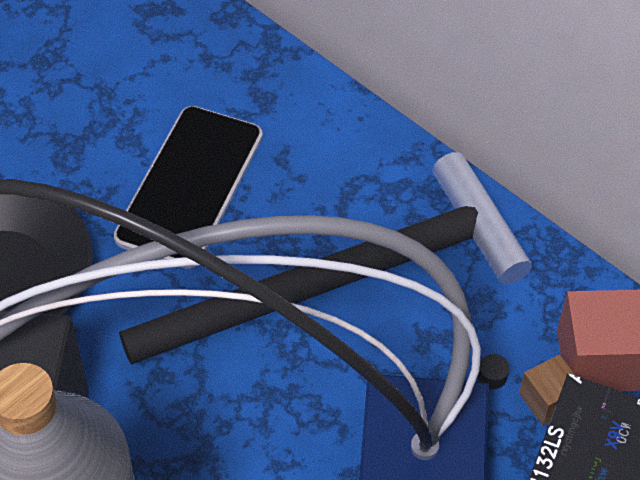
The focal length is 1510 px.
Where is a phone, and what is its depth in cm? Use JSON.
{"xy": [193, 175], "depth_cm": 115.9}
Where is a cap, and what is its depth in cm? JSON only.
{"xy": [493, 371], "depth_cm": 105.7}
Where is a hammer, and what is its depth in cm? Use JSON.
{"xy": [315, 282], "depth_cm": 108.8}
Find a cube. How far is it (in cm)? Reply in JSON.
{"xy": [544, 387], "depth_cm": 103.2}
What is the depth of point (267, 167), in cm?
117.5
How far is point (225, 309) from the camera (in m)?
1.071
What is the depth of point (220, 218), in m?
1.140
